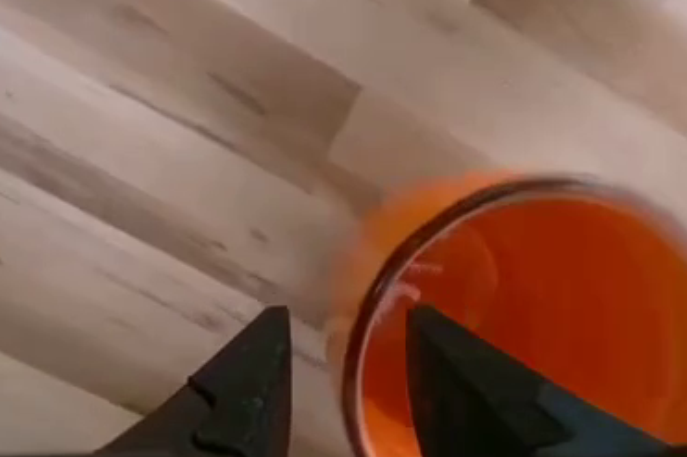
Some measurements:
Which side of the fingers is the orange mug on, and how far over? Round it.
right 0.05 meters

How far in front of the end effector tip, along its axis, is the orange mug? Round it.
0.11 meters

